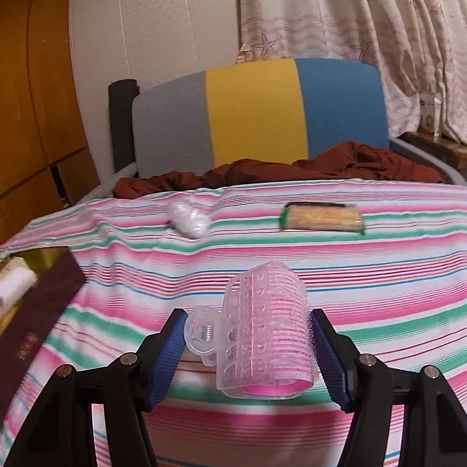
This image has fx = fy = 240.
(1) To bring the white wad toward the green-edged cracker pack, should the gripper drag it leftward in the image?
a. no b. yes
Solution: a. no
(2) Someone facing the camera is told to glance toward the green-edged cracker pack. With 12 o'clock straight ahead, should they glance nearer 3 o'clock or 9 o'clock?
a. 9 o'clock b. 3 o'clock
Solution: a. 9 o'clock
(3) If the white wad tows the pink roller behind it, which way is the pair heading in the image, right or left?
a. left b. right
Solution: a. left
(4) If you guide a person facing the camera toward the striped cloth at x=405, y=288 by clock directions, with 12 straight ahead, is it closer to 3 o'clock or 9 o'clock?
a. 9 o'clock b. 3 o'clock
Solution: a. 9 o'clock
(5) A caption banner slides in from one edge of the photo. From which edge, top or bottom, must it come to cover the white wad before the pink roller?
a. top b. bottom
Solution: a. top
